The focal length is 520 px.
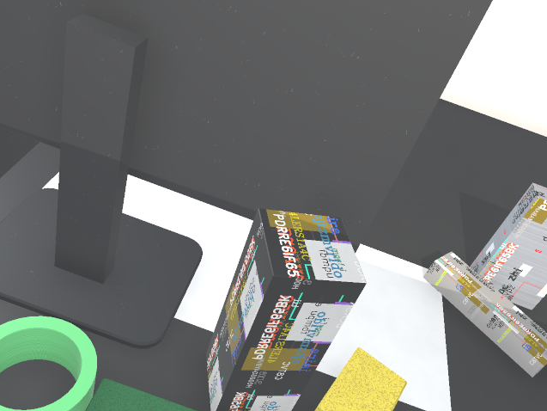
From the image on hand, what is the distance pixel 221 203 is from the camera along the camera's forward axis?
0.49 metres

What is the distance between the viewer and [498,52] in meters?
1.21

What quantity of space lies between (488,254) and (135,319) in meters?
0.49

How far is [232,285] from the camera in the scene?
46.7 cm

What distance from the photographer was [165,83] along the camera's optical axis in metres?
0.43

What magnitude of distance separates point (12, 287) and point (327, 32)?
390 mm

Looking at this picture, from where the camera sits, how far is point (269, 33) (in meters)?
0.39

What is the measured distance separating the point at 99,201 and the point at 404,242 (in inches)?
18.53

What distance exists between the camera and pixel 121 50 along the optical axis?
0.40 m

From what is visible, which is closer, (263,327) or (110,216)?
(263,327)

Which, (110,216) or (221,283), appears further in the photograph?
(221,283)

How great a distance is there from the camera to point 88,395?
0.43m

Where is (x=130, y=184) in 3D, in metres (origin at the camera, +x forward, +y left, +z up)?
(0.706, 0.194, 0.028)

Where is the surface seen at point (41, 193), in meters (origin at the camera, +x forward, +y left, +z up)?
(0.631, 0.281, 0.015)

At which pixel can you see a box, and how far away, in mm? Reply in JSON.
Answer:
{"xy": [519, 251], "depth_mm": 699}

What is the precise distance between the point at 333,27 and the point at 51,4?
22.6cm

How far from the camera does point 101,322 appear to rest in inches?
20.44

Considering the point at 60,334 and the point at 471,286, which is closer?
the point at 60,334
